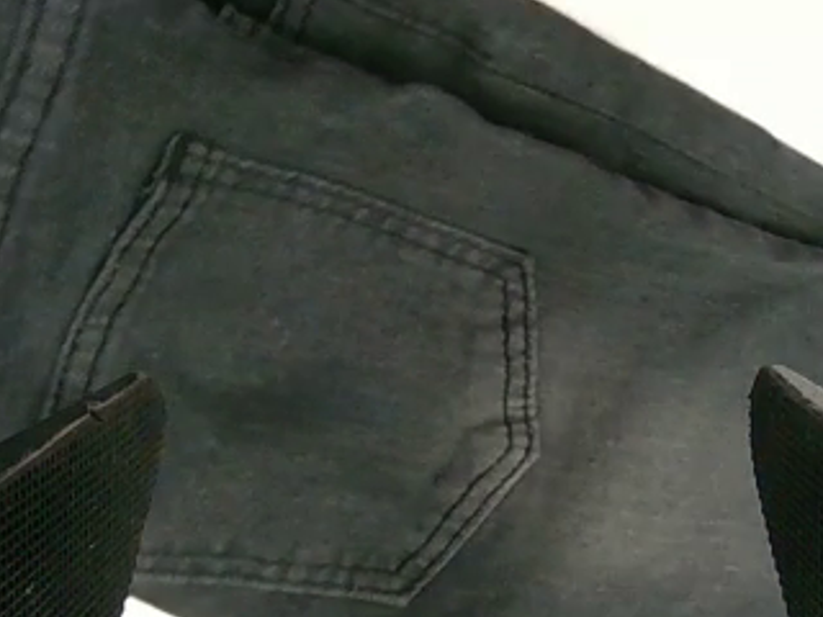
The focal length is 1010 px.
Robot, is the back pocket under 0.24 m from your finger tips? Write 1 for yes and 0 for no. Answer: 1
